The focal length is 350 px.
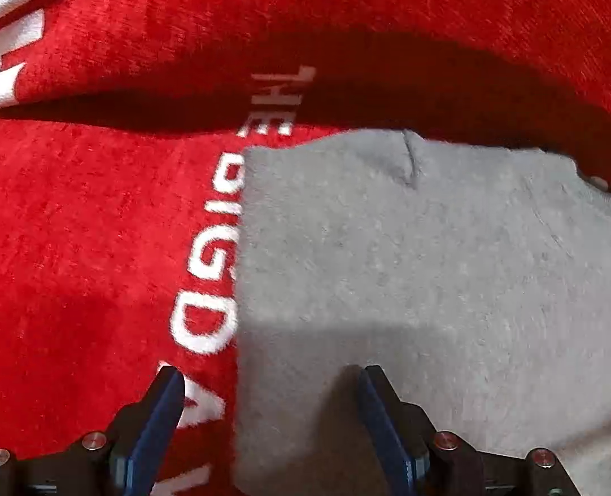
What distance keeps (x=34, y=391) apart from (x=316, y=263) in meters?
0.159

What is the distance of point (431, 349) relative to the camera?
139 mm

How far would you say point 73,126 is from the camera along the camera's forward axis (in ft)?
0.665

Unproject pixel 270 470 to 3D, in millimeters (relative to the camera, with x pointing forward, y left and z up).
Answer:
(112, 12, -84)

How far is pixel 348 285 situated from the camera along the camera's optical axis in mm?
149

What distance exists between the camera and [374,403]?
0.100 m

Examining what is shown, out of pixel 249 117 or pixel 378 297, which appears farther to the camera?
pixel 249 117

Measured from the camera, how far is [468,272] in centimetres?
16.2

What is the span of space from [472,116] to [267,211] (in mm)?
152

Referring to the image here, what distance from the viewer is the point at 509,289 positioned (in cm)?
16.1

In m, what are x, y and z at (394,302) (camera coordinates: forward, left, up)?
(0.148, -0.039, -0.023)

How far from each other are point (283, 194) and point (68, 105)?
19.8 cm

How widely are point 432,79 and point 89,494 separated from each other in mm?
235

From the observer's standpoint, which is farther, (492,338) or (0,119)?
(0,119)

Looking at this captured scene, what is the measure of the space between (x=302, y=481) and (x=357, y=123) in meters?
0.209

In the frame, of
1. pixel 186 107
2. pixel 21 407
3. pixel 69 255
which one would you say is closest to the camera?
pixel 21 407

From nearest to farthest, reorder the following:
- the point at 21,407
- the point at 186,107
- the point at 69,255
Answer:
1. the point at 21,407
2. the point at 69,255
3. the point at 186,107

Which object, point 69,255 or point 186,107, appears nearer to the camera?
point 69,255

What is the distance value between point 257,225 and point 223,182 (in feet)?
0.139

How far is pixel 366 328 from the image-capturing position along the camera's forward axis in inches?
5.52

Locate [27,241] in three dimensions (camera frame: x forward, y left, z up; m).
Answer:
(0.162, 0.167, 0.008)

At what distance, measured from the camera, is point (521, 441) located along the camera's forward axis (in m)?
0.121

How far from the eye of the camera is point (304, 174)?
0.178 m
